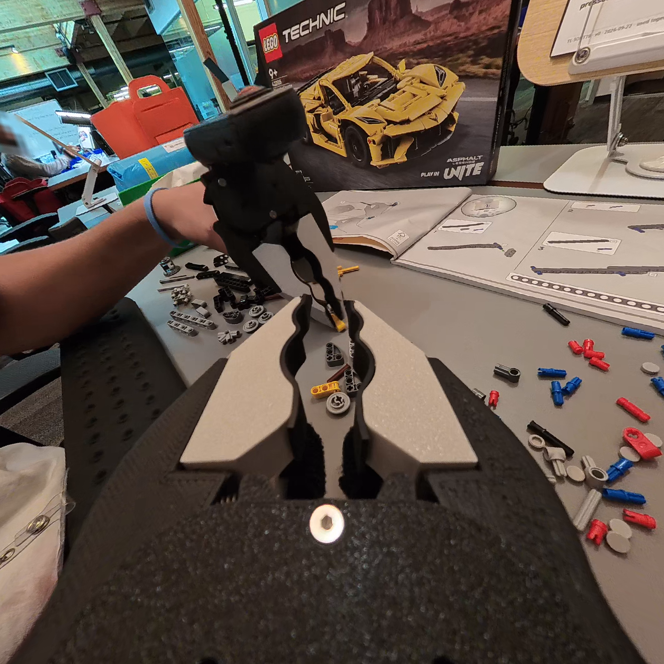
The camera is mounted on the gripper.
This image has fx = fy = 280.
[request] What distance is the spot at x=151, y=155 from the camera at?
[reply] approx. 1047 millimeters
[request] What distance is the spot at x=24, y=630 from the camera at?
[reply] approx. 149 millimeters
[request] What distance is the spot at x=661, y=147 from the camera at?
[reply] approx. 369 millimeters
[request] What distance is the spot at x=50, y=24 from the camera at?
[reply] approx. 4907 millimeters
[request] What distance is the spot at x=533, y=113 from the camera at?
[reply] approx. 1567 millimeters
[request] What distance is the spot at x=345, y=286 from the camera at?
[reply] approx. 331 millimeters
